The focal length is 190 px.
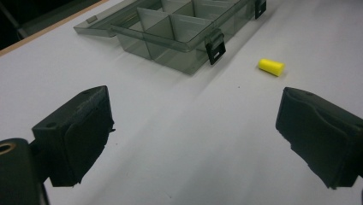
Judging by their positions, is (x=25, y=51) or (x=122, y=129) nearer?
(x=122, y=129)

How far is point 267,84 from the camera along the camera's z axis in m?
0.181

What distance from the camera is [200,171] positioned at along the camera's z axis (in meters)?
0.135

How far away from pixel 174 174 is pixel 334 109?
0.105 meters

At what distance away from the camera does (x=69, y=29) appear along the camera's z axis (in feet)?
1.197

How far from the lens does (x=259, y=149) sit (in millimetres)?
139

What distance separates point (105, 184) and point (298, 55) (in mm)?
226

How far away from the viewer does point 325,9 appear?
25.8cm

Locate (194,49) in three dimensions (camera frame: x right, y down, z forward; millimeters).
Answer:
(14, -54, 189)

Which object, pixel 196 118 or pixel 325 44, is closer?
pixel 196 118

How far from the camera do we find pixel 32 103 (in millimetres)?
224

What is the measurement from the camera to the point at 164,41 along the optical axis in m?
0.190

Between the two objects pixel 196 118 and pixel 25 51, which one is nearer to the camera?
pixel 196 118

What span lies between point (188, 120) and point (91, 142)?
0.100 meters

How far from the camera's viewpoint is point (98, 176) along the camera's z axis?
0.477 ft

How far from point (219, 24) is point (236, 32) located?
6.1 centimetres

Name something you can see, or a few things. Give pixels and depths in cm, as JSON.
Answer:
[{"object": "box", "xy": [190, 55], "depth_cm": 18.9}]

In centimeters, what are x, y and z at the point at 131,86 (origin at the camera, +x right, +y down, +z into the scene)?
(-5.8, -1.8, 21.4)
